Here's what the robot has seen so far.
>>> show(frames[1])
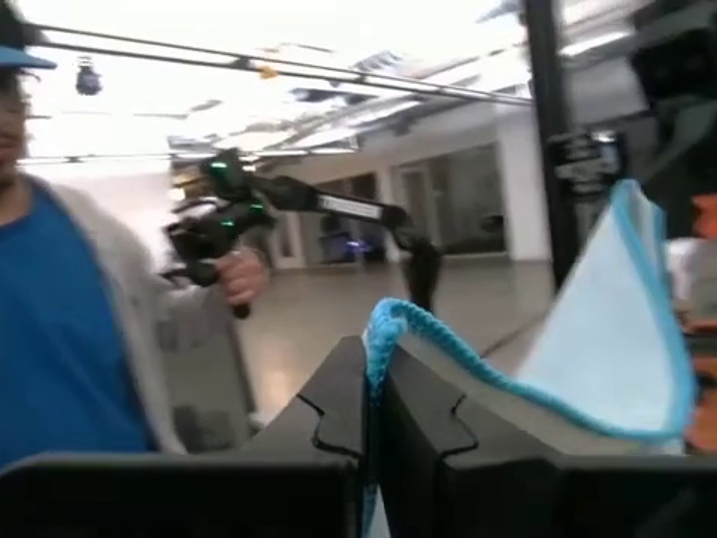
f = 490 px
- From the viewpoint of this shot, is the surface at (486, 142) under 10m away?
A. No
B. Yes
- B.
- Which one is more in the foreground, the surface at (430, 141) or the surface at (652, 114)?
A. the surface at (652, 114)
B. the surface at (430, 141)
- A.
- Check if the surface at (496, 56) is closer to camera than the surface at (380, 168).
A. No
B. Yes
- B.
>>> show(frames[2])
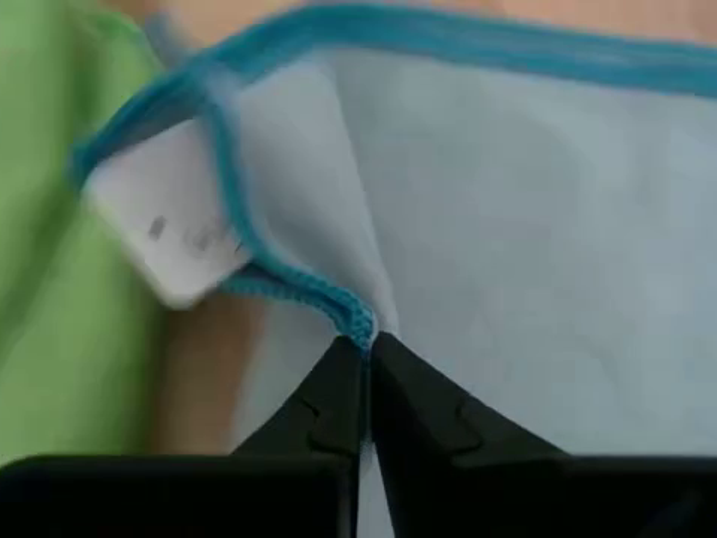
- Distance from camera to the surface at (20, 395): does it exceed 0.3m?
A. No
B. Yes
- A.
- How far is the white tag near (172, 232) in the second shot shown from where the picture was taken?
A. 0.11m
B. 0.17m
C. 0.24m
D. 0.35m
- A.
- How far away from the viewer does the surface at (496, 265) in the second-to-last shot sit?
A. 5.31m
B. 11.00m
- A.
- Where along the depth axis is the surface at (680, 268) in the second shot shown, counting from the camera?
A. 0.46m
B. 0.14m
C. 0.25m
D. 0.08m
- B.
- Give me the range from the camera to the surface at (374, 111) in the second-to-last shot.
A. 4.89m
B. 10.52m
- A.
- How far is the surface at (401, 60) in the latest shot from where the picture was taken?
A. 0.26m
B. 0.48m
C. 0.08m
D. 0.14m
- D.
